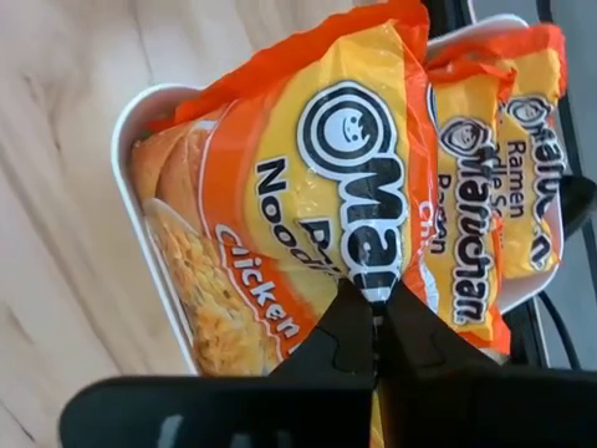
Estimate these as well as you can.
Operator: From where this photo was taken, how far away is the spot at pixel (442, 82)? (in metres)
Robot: The camera is 0.135m from the spot at pixel (442, 82).
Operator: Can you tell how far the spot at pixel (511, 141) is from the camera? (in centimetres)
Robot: It's roughly 14.3cm from the lens.
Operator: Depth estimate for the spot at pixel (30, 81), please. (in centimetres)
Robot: About 16.9cm from the camera.
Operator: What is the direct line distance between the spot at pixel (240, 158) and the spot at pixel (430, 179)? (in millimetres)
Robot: My estimate is 47mm.
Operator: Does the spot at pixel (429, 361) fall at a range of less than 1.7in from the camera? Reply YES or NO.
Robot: NO.
